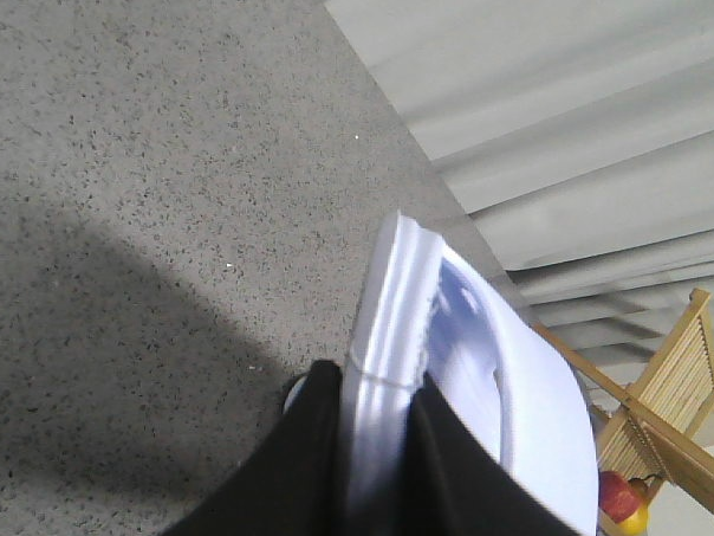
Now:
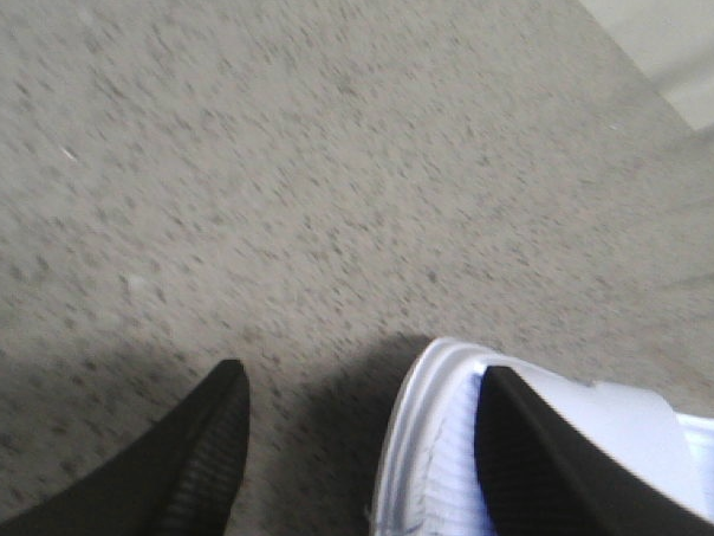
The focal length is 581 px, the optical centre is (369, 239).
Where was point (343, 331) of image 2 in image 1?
[87, 199]
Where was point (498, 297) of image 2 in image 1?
[225, 218]
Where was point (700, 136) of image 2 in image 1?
[431, 163]
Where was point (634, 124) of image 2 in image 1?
[373, 138]
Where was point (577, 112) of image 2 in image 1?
[323, 115]
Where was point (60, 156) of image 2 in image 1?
out of view
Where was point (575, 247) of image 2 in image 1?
[300, 205]
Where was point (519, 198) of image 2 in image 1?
[258, 157]
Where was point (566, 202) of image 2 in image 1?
[299, 173]
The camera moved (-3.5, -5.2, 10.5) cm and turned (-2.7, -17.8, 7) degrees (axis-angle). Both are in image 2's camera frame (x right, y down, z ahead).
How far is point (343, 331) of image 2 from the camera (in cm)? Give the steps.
In image 1: (87, 199)
Lens distortion: small
Corrected for the turn = (87, 199) rotated by (2.7, 17.8, -7) degrees = (282, 197)
Shift in y = 197 − 331 = -134 px
Pixels from centre = 197 − 239 = -42 px
Depth = (focal length × move down − pixels from centre × move ahead) / shift = (581 × (-5.2) − (-42) × 10.5) / (-134) = (-3021.2 − (-441)) / (-134) = -2580.2 / (-134) = 19.3 cm
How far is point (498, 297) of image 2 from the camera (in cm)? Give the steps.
In image 1: (225, 218)
Lens distortion: small
Corrected for the turn = (225, 218) rotated by (2.7, 17.8, -7) degrees = (405, 198)
Shift in y = 198 − 297 = -99 px
Pixels from centre = 198 − 239 = -41 px
Depth = (focal length × move down − pixels from centre × move ahead) / shift = (581 × (-5.2) − (-41) × 10.5) / (-99) = (-3021.2 − (-430.5)) / (-99) = -2590.7 / (-99) = 26.2 cm
